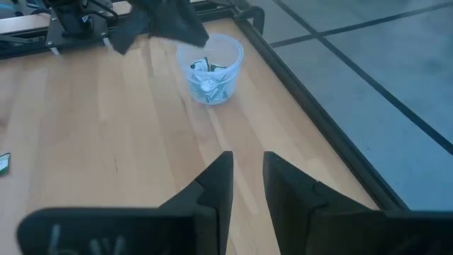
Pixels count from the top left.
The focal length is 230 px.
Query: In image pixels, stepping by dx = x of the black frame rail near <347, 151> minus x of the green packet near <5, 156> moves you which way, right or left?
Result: Right
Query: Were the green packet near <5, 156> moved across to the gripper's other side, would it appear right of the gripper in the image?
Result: Yes
